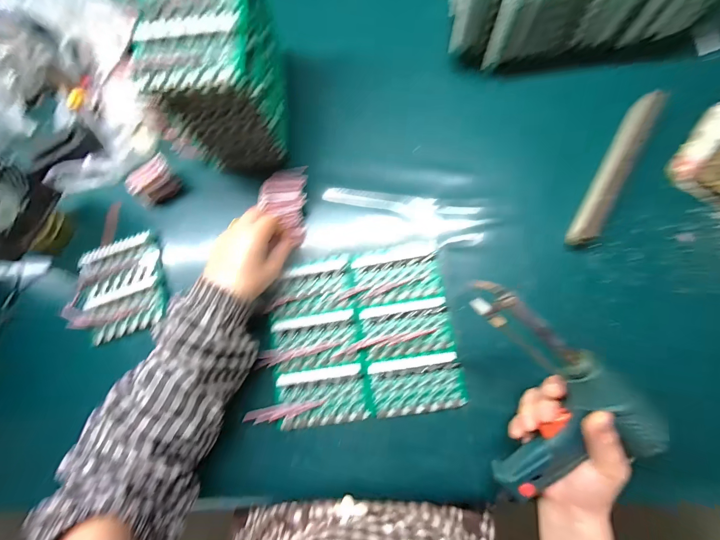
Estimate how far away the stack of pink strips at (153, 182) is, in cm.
42.6
